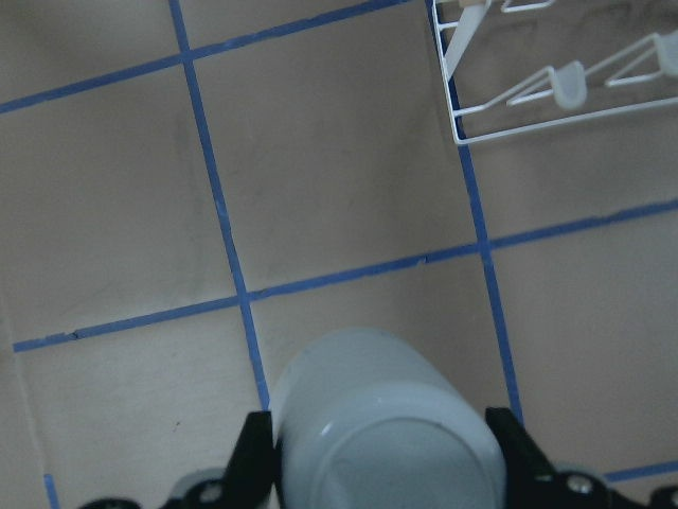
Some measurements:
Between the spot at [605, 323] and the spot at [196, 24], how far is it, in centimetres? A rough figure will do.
around 48 cm
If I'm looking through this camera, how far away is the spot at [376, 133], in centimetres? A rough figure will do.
around 46 cm
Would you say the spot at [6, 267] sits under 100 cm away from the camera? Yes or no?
yes
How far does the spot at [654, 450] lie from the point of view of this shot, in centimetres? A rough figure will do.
around 46 cm
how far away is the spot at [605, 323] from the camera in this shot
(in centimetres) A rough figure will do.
around 46 cm
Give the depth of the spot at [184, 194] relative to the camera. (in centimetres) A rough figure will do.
around 48 cm
